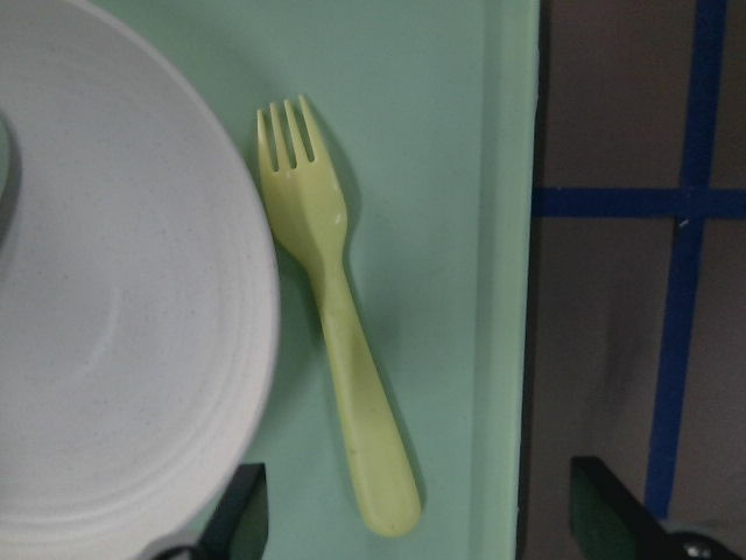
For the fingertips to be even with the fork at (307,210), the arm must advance 29 millimeters.
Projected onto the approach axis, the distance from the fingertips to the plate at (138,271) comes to 33 millimeters.
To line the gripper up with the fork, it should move 35 millimeters left and 79 millimeters up.
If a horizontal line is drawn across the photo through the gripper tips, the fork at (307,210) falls above it.
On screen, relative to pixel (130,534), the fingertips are higher.
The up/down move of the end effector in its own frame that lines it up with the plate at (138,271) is 58 millimeters up.
